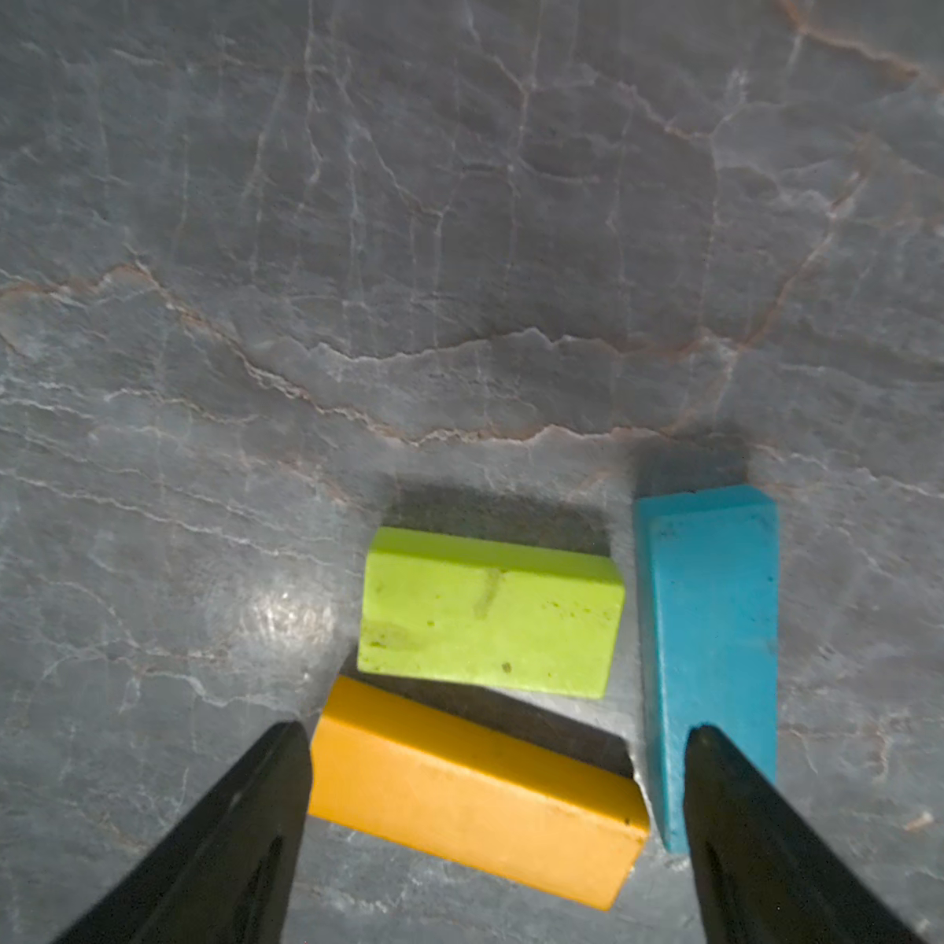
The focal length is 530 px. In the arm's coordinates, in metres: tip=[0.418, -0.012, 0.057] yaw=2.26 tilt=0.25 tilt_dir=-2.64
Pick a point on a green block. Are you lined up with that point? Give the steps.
Green block: pixel (476, 611)
Where the gripper would land: (483, 651)
Gap right in the image ≈ -0.001 m
Gap up in the image ≈ 0.010 m
Image right, in the arm's axes = (cos(yaw), sin(yaw)) = (cos(2.26), sin(2.26)) = (-0.636, 0.772)
Image up, in the arm's axes = (-sin(yaw), cos(yaw)) = (-0.772, -0.636)
Move = gap right × image right + gap up × image up = -0.001 × (-0.636, 0.772) + 0.010 × (-0.772, -0.636) = (-0.007, -0.007) m
Goal = tip + move = (0.418, -0.012) + (-0.007, -0.007) = (0.411, -0.019) m
Length of the move = √((-0.007)² + (-0.007)²) = 0.010 m
Lined up (within 0.02 m)? 0.010 < 0.02, so yes
